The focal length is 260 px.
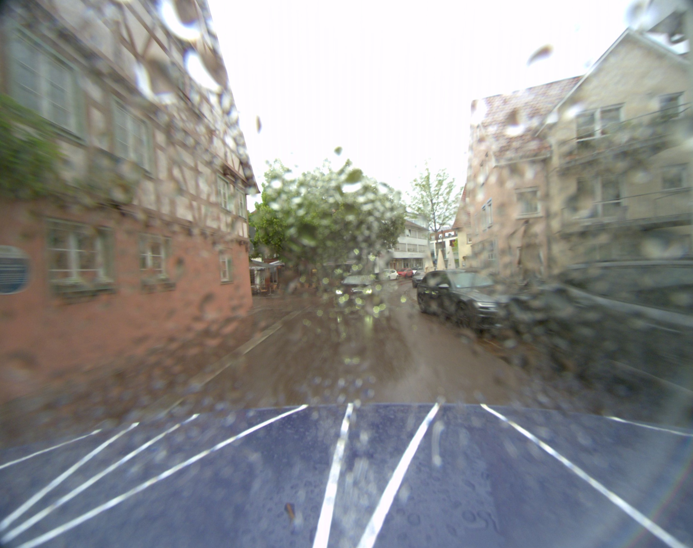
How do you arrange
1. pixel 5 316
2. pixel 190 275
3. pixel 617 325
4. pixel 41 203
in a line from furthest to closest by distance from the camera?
pixel 190 275 > pixel 41 203 > pixel 5 316 > pixel 617 325

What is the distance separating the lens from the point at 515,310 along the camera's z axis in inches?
204

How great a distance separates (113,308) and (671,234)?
18089 millimetres

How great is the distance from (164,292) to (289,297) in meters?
12.9

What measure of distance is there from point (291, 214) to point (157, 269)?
1181 centimetres

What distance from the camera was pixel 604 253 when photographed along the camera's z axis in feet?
35.5

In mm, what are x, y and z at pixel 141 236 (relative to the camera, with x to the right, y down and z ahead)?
(-4428, -807, 5679)

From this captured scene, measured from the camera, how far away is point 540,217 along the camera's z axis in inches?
467

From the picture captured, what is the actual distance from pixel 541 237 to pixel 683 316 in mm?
10472

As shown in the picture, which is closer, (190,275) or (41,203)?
(41,203)

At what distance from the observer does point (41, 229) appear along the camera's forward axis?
3.84 metres

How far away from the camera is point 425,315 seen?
28.4 ft

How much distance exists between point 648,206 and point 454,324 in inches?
429

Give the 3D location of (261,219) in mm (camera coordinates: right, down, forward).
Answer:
(-5772, -3691, 17644)

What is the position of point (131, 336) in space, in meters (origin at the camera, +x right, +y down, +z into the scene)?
(-4.33, 1.26, 5.30)

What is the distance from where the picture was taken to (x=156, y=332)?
5979 mm

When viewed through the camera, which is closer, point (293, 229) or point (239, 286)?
point (239, 286)

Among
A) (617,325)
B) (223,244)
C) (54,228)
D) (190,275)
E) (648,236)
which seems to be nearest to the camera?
(617,325)

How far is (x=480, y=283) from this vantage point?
7853mm

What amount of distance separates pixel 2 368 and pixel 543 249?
53.1 ft

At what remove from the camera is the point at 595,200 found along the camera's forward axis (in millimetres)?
10932

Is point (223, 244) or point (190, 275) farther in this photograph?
point (223, 244)

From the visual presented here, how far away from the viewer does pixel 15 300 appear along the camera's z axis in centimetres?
353
